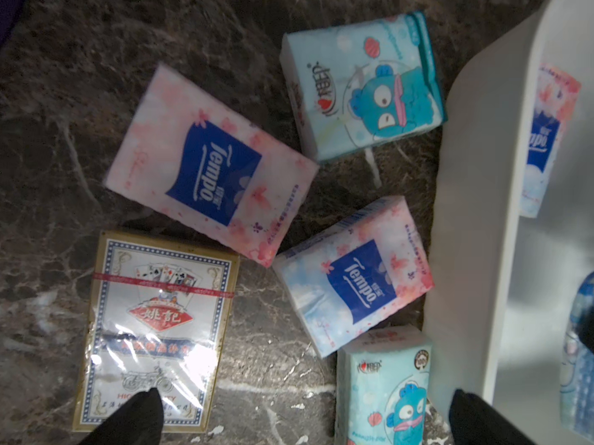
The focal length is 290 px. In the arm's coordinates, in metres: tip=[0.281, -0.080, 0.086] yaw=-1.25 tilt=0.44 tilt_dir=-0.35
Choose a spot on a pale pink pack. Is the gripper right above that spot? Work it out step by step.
Pale pink pack: pixel (212, 162)
Spot straight below the gripper: (276, 322)
Offset right in the picture ~ -0.030 m
Offset up in the picture ~ 0.078 m
Picture right, in the arm's axes = (cos(yaw), sin(yaw)) = (cos(-1.25), sin(-1.25)) = (0.315, -0.949)
Picture up, in the arm's axes = (-sin(yaw), cos(yaw)) = (0.949, 0.315)
Move = offset right * picture right + offset up * picture up = -0.030 * (0.315, -0.949) + 0.078 * (0.949, 0.315) = (0.065, 0.053) m
Target = tip + move = (0.281, -0.080) + (0.065, 0.053) = (0.346, -0.027) m
Length of the move = sqrt(0.065**2 + 0.053**2) = 0.084 m
Lined up (within 0.02 m)? 0.084 >= 0.02, so no
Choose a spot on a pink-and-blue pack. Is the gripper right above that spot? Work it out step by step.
Pink-and-blue pack: pixel (353, 276)
Spot straight below the gripper: (276, 322)
Offset right in the picture ~ 0.034 m
Offset up in the picture ~ 0.030 m
Picture right, in the arm's axes = (cos(yaw), sin(yaw)) = (cos(-1.25), sin(-1.25)) = (0.315, -0.949)
Picture up, in the arm's axes = (-sin(yaw), cos(yaw)) = (0.949, 0.315)
Move = offset right * picture right + offset up * picture up = 0.034 * (0.315, -0.949) + 0.030 * (0.949, 0.315) = (0.039, -0.023) m
Target = tip + move = (0.281, -0.080) + (0.039, -0.023) = (0.320, -0.103) m
Length of the move = sqrt(0.039**2 + (-0.023)**2) = 0.045 m
Lined up (within 0.02 m)? 0.045 >= 0.02, so no
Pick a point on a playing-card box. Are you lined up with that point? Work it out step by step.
Playing-card box: pixel (160, 333)
Spot straight below the gripper: (276, 322)
Offset right in the picture ~ -0.057 m
Offset up in the picture ~ 0.007 m (as if seen from straight overhead; perspective puts the point's pixel below the landing spot)
Picture right, in the arm's axes = (cos(yaw), sin(yaw)) = (cos(-1.25), sin(-1.25)) = (0.315, -0.949)
Picture up, in the arm's axes = (-sin(yaw), cos(yaw)) = (0.949, 0.315)
Move = offset right * picture right + offset up * picture up = -0.057 * (0.315, -0.949) + 0.007 * (0.949, 0.315) = (-0.011, 0.056) m
Target = tip + move = (0.281, -0.080) + (-0.011, 0.056) = (0.270, -0.024) m
Length of the move = sqrt((-0.011)**2 + 0.056**2) = 0.057 m
Lined up (within 0.02 m)? 0.057 >= 0.02, so no
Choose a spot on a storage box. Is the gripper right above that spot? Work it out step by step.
Storage box: pixel (476, 246)
Spot straight below the gripper: (276, 322)
Offset right in the picture ~ 0.087 m
Offset up in the picture ~ 0.045 m
Picture right, in the arm's axes = (cos(yaw), sin(yaw)) = (cos(-1.25), sin(-1.25)) = (0.315, -0.949)
Picture up, in the arm's axes = (-sin(yaw), cos(yaw)) = (0.949, 0.315)
Move = offset right * picture right + offset up * picture up = 0.087 * (0.315, -0.949) + 0.045 * (0.949, 0.315) = (0.070, -0.068) m
Target = tip + move = (0.281, -0.080) + (0.070, -0.068) = (0.351, -0.148) m
Length of the move = sqrt(0.070**2 + (-0.068)**2) = 0.098 m
Lined up (within 0.02 m)? 0.098 >= 0.02, so no
